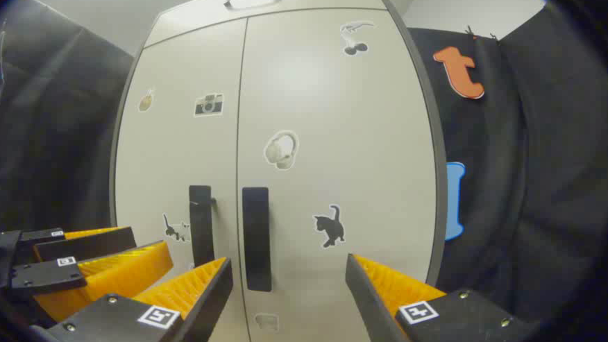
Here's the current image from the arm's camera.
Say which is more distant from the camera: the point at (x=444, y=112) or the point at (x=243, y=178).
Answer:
The point at (x=444, y=112).
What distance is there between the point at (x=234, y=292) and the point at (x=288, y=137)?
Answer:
About 24.2 cm.
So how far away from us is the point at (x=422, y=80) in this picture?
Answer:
About 23.5 cm.
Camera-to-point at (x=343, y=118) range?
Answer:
About 24.9 cm.
